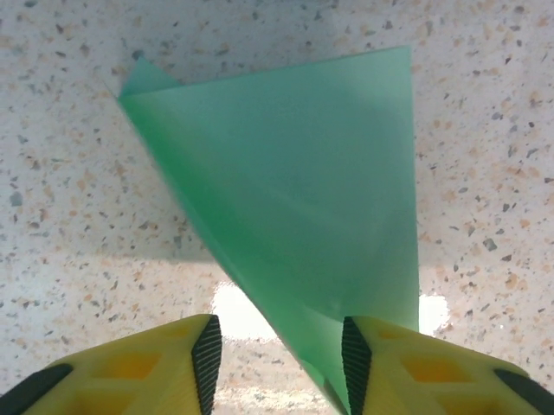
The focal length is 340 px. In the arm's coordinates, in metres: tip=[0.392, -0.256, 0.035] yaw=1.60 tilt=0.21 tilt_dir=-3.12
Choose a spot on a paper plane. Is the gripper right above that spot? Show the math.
Paper plane: pixel (303, 190)
Spot straight below the gripper: (281, 293)
Gap right in the image: about 0.007 m
Gap up in the image: about 0.036 m
Image right, in the arm's axes = (cos(yaw), sin(yaw)) = (cos(1.60), sin(1.60)) = (-0.029, 1.000)
Image up, in the arm's axes = (-sin(yaw), cos(yaw)) = (-1.000, -0.029)
Move = gap right * image right + gap up * image up = 0.007 * (-0.029, 1.000) + 0.036 * (-1.000, -0.029) = (-0.036, 0.006) m
New position = tip + move = (0.392, -0.256) + (-0.036, 0.006) = (0.356, -0.250) m
Length of the move = sqrt((-0.036)^2 + 0.006^2) = 0.036 m
Lined up (within 0.02 m)? 0.036 >= 0.02, so no
